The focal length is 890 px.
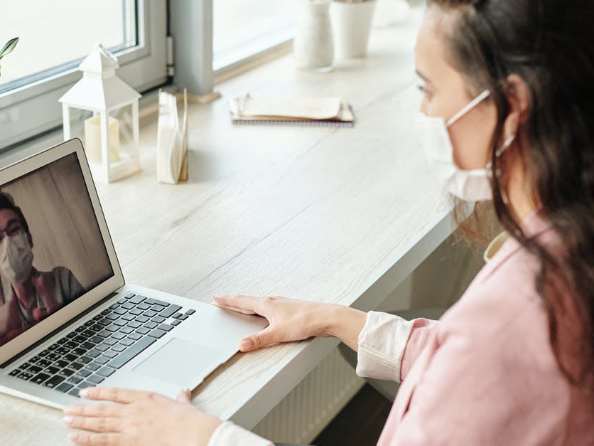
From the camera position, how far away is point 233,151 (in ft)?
5.78

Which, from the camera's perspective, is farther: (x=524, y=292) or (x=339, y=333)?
(x=339, y=333)

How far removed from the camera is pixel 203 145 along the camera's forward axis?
5.88 ft

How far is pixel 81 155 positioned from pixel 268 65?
1.28m

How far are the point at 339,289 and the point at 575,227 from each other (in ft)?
1.69

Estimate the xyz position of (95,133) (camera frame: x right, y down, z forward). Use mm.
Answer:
(-367, -163, 1599)

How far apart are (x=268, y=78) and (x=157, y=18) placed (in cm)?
36

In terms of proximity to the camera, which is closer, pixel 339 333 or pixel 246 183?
pixel 339 333

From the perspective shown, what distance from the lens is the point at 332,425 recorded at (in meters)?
2.28

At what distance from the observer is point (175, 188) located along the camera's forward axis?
62.4 inches

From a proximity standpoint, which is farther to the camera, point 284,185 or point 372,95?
point 372,95

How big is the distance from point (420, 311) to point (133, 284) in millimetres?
627

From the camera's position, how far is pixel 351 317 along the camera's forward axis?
1.14 m

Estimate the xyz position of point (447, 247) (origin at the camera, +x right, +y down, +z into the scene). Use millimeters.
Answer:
(396, 63, 2349)

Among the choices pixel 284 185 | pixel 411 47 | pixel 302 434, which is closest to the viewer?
pixel 284 185

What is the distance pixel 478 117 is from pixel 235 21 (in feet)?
5.50

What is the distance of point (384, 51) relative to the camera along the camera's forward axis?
2.56 metres

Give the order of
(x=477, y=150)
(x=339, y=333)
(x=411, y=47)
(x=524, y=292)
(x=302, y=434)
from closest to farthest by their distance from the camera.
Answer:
(x=524, y=292) < (x=477, y=150) < (x=339, y=333) < (x=302, y=434) < (x=411, y=47)

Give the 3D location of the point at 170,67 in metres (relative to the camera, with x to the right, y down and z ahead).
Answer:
(-0.30, -0.37, 2.08)

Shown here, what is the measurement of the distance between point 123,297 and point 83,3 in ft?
2.92

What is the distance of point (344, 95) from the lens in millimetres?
2139

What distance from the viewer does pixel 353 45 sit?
2450mm

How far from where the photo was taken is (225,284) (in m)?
1.25
